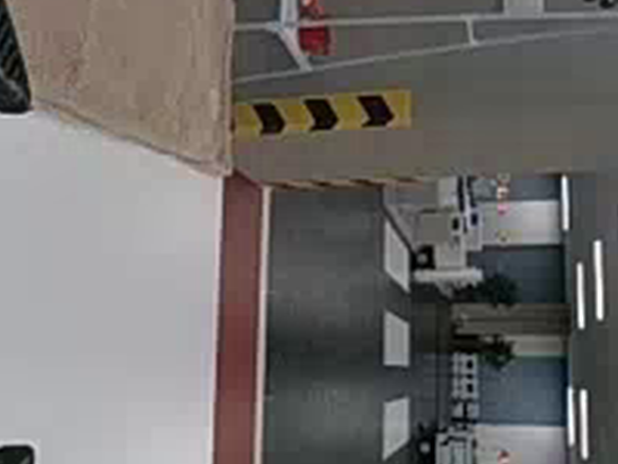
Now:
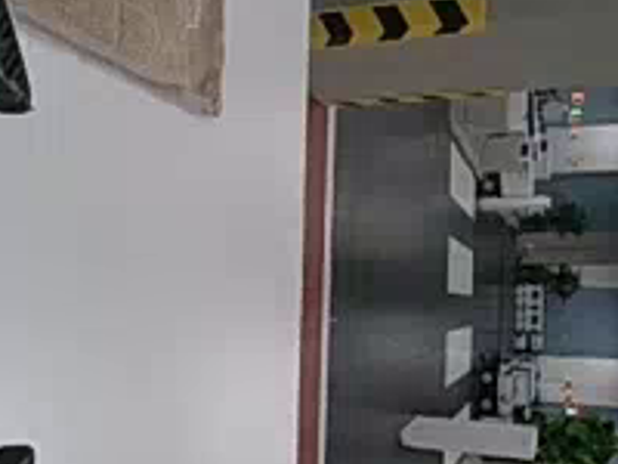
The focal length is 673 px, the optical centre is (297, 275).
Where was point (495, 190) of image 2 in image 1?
[429, 262]
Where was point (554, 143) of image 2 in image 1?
[484, 217]
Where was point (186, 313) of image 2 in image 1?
[91, 461]
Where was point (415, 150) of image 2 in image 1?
[349, 229]
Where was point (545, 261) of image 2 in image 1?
[479, 331]
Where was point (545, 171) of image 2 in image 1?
[476, 244]
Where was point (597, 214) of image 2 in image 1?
[526, 286]
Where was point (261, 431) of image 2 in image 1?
out of view
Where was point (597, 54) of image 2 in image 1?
[515, 147]
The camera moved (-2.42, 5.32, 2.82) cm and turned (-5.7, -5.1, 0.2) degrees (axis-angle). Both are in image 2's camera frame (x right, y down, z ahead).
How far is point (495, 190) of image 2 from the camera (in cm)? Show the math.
In image 1: (429, 262)
Lens distortion: small
Corrected for the turn = (429, 262) rotated by (5.7, 5.1, -0.2) degrees = (494, 193)
Parallax in y = 193 - 190 = 3 px, too small to triangulate
Depth ≈ 907.3 cm
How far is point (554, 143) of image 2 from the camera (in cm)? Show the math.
In image 1: (484, 217)
Lens distortion: small
Corrected for the turn = (484, 217) rotated by (5.7, 5.1, -0.2) degrees = (553, 145)
Parallax in y = 145 - 143 = 2 px, too small to triangulate
Depth ≈ 1157.2 cm
